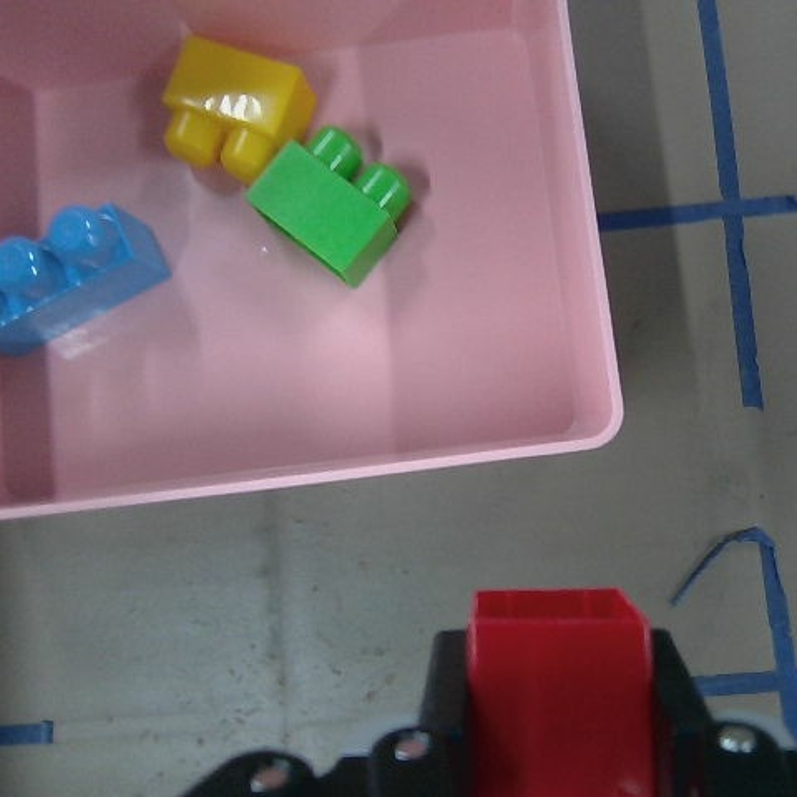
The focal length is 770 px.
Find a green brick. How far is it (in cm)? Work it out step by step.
Location: (337, 215)
Opposite edges: (279, 152), (391, 243)
Size in pixels = √((391 - 279)² + (243 - 152)²) = 144 px
Actual size ≈ 6.9 cm
Distance = focal length × actual size / size in pixels = 770 × 6.9 / 144 = 36.9 cm
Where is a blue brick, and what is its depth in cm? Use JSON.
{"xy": [39, 289], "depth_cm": 36.3}
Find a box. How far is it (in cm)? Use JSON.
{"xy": [253, 374], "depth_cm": 40.4}
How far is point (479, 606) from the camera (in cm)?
15.3
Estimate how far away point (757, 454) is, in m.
0.393
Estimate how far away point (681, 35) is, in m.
0.415
